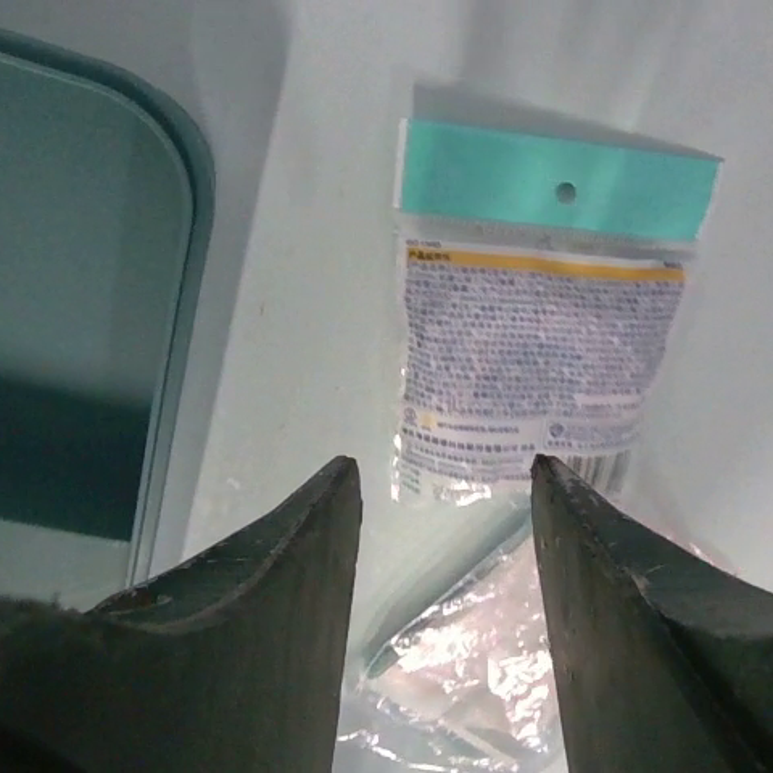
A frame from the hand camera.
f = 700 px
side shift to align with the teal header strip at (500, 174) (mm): 13 to the right
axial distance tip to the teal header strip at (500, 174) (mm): 59
